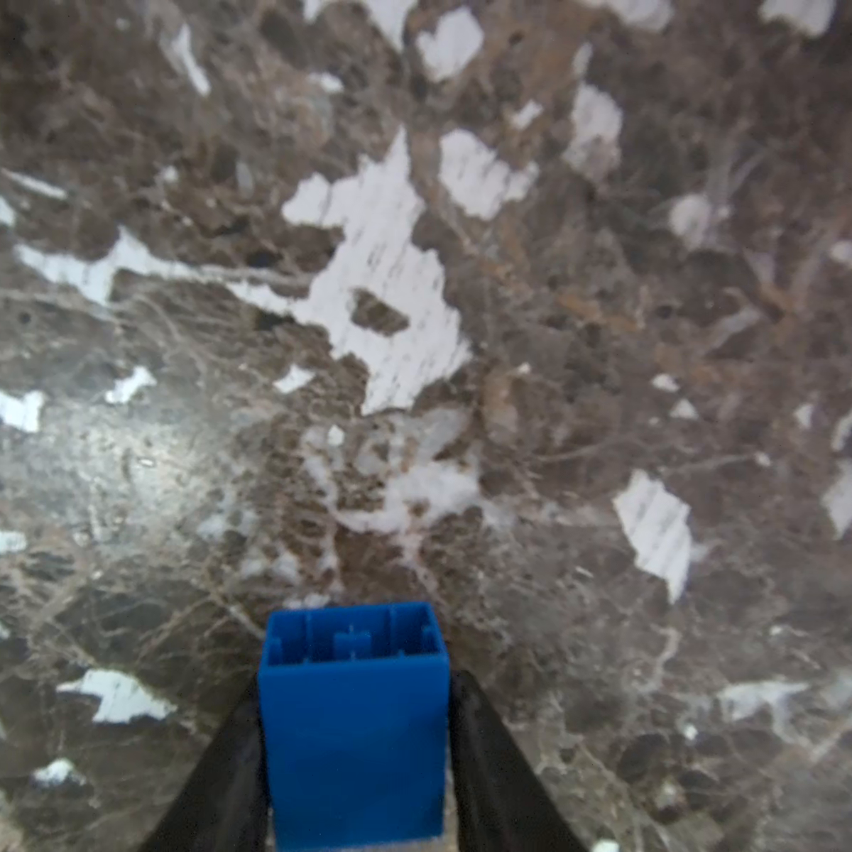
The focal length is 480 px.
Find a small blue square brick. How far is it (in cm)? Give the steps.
Pixel: (352, 664)
Edge pixels: (263, 733), (447, 719)
Span in pixels = √((447 − 263)² + (733 − 719)²) = 185 px
Actual span ≈ 3.1 cm
Depth = focal length × actual span / span in pixels = 480 × 3.1 / 185 = 8.0 cm
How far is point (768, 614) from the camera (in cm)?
10.0
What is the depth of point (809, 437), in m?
0.091
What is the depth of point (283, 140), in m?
0.072
